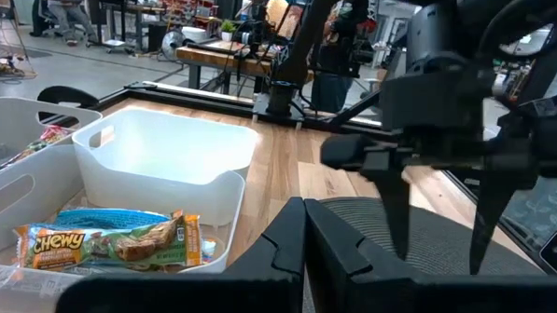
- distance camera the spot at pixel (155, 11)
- The spot at pixel (155, 11) sits 401.2 centimeters from the camera.
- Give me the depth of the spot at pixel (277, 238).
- The distance between the lens and the spot at pixel (277, 238) is 7.2 centimeters.
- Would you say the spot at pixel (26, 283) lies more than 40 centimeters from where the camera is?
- No.
